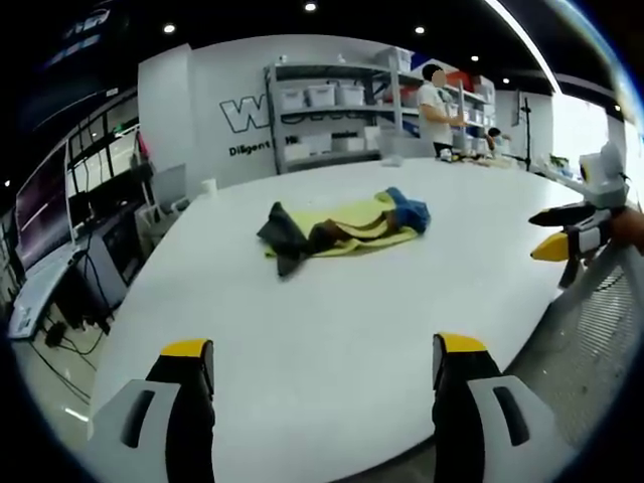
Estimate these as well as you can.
the white table @ (302, 332) → the standing person @ (438, 111) length: 75.2 in
the surface at (417, 306) → the crumpled garment @ (342, 226) length: 7.5 in
the crumpled garment @ (342, 226) depth: 14.7 in
